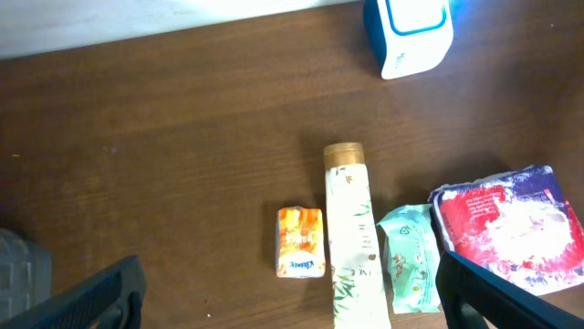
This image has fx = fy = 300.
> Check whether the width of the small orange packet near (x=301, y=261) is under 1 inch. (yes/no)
No.
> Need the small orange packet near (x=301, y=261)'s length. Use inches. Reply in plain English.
My estimate is 3.1 inches.
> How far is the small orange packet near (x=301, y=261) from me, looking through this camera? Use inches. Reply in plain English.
13.2 inches or so.
